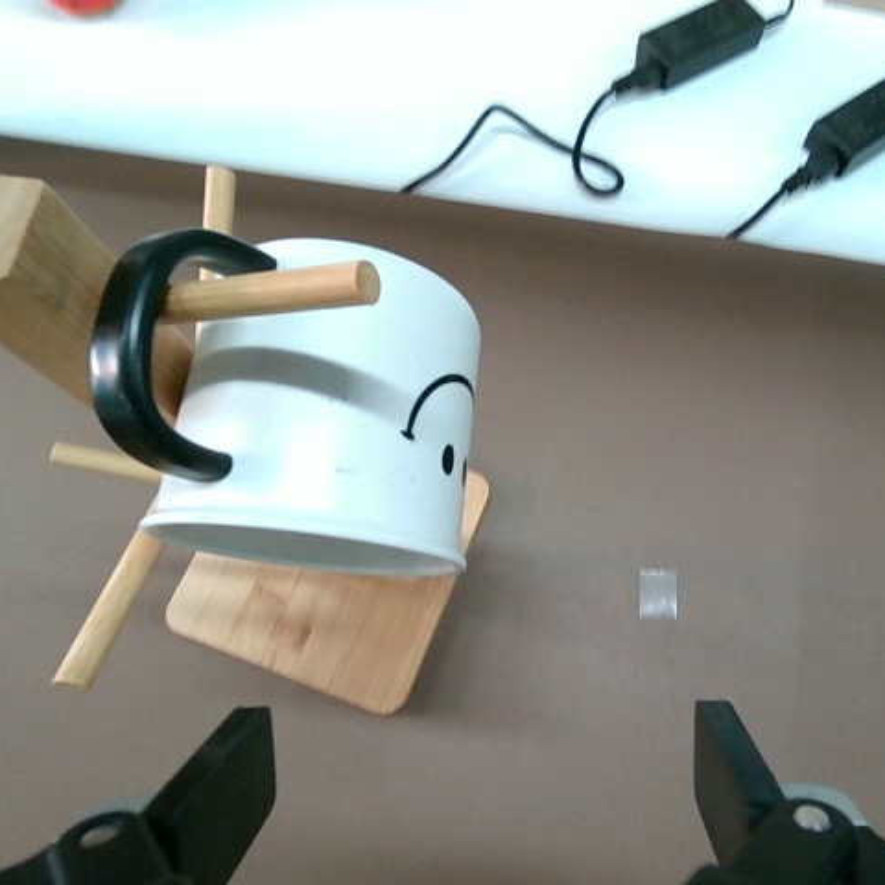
If the photo were read like a map with north at the top, which of the wooden block at (349, 637) or the white cup at (340, 406) would be further north?
the white cup
Taking image rows numbered from the bottom, is the row of the white cup at (340, 406) minus the row of the wooden block at (349, 637) positive or negative?
positive
Should a hand pushing the white cup at (340, 406) toward the gripper rest on its left side, camera's view?
yes
Were the two exactly the same model, which would appear tinier in this gripper's view, the wooden block at (349, 637) or the white cup at (340, 406)?
the wooden block
